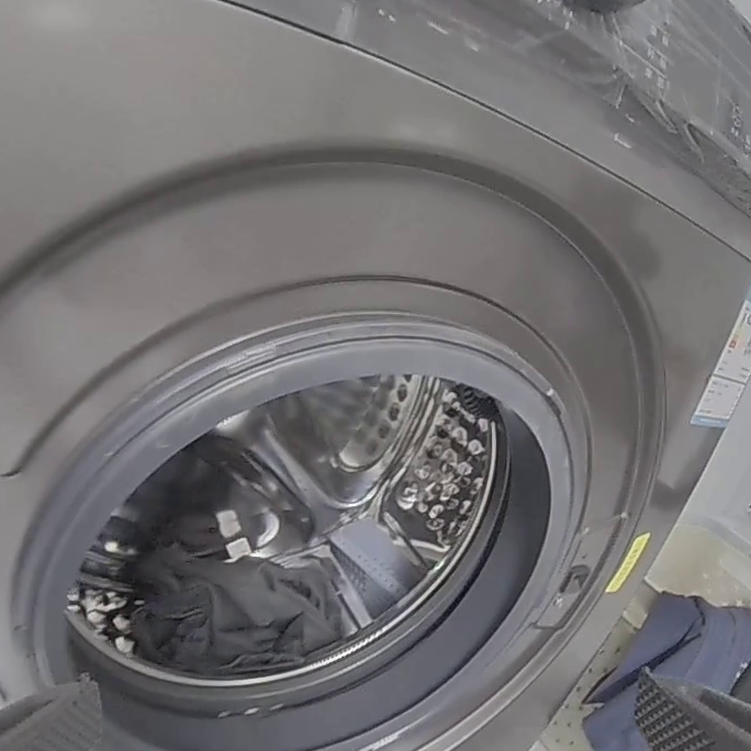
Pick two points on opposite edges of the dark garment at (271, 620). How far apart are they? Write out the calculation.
Real size ≈ 17.5 cm
Endpoints: (143, 604), (343, 629)
Apparent size = √((343 − 143)² + (629 − 604)²) = 202 px
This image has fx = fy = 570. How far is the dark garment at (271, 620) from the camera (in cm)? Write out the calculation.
Distance = focal length × real size ÷ apparent size = 570 × 17.5 ÷ 202 = 49.4 cm
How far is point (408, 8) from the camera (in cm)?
15.7
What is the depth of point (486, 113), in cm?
18.8
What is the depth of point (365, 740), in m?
0.364
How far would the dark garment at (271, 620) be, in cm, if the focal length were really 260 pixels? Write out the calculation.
Distance = focal length × real size ÷ apparent size = 260 × 17.5 ÷ 202 = 22.5 cm
